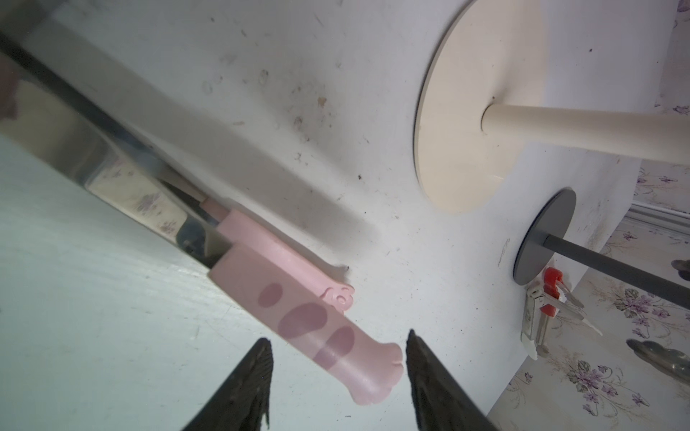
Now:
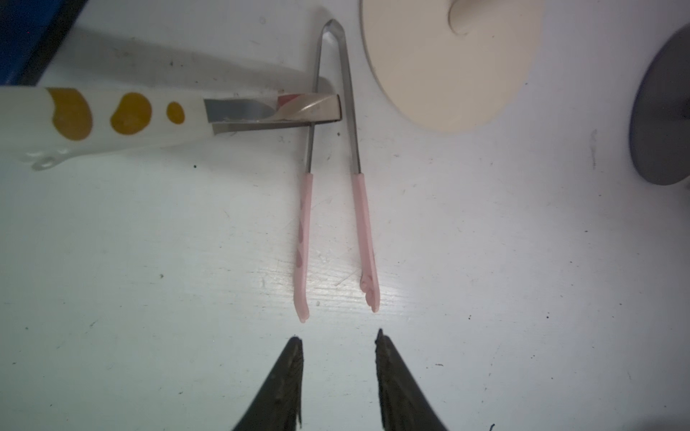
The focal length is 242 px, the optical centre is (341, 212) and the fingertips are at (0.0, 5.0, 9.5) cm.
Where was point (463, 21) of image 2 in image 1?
[488, 124]
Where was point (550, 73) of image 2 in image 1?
[508, 190]
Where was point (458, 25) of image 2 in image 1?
[485, 126]
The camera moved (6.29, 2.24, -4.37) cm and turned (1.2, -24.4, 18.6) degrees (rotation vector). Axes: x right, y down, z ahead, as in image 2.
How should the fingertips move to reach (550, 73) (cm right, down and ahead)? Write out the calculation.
Same point in image 1: (508, 190)
Lens distortion: small
With the camera's turn undone = (508, 190) rotated by (-1.2, 24.4, -18.6) degrees = (709, 80)
Disparity in x = 709 - 550 = 159 px
Pixels from centre = 709 - 341 = 368 px
Depth = (focal length · move right - pixels from centre · move ahead) / disparity = (242 · 6.29 - 368 · (-4.37)) / 159 = (1522.18 - (-1608.16)) / 159 = 3130.34 / 159 = 19.7 cm
Right of the camera ≈ 17.1 cm
Down from the camera ≈ -10.7 cm
From the fingertips = (right, down, depth) - fingertips = (17.1, -10.7, 19.7) - (0.0, 5.0, 9.5) = (17.1, -15.7, 10.2) cm
Would closing now pinch that exact spot? no
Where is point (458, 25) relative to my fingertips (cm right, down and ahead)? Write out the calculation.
Same point in image 1: (485, 126)
Lens distortion: small
With the camera's turn undone = (485, 126) rotated by (-1.2, 24.4, -18.6) degrees = (621, 15)
Disparity in x = 621 - 458 = 163 px
Pixels from centre = 621 - 341 = 280 px
Depth = (focal length · move right - pixels from centre · move ahead) / disparity = (242 · 6.29 - 280 · (-4.37)) / 163 = (1522.18 - (-1223.6)) / 163 = 2745.78 / 163 = 16.8 cm
Right of the camera ≈ 8.2 cm
Down from the camera ≈ -12.2 cm
From the fingertips = (right, down, depth) - fingertips = (8.2, -12.2, 16.8) - (0.0, 5.0, 9.5) = (8.2, -17.2, 7.3) cm
Would closing now pinch that exact spot? no
